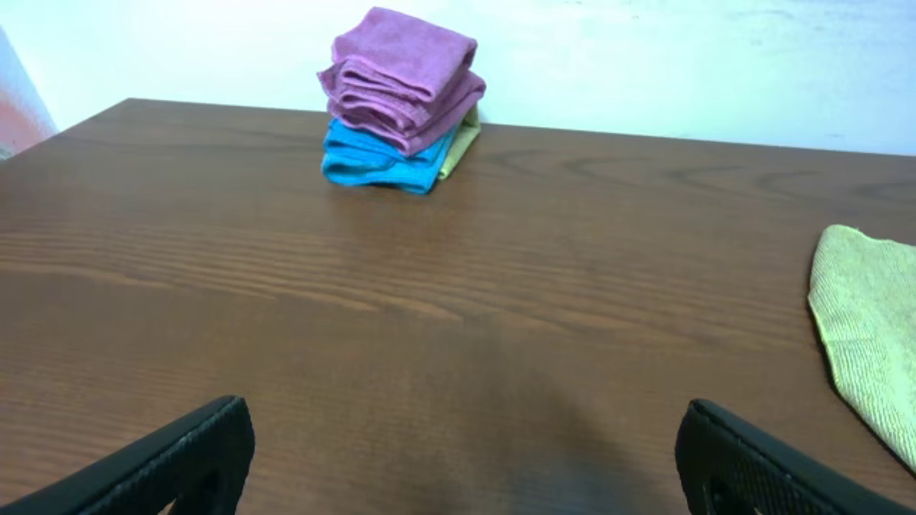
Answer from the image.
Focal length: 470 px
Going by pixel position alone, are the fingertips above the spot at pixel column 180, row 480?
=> Yes.
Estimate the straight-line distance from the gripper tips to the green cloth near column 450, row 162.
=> 42.2 centimeters.
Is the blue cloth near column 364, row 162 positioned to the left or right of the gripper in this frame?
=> Left.
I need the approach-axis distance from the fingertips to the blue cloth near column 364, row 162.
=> 37.6 centimeters.
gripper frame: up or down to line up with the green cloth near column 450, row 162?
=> Down.
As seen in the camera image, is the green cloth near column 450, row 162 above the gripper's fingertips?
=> Yes.
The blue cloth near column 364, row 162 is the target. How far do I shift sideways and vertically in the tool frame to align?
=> 9.5 centimeters to the left, then 4.3 centimeters down.
